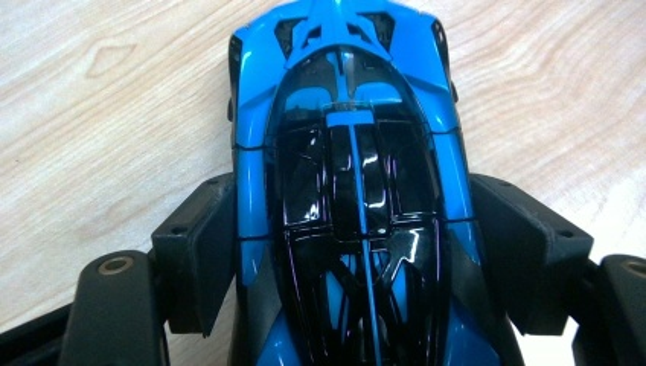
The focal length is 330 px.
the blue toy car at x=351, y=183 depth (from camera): 8 centimeters
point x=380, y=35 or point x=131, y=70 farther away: Point x=131, y=70
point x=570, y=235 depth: 6 centimeters
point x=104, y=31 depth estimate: 13 centimeters
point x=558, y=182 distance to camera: 11 centimeters
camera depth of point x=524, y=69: 12 centimeters
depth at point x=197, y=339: 10 centimeters
